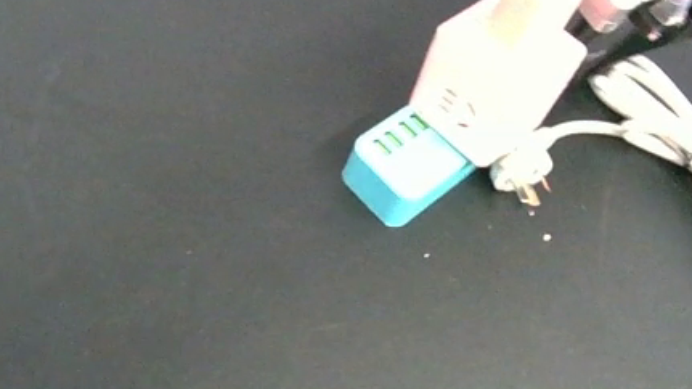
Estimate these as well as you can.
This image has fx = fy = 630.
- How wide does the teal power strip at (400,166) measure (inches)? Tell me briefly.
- Somewhere near 2.2 inches.
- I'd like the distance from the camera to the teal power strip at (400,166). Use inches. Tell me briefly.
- I'd say 13.6 inches.
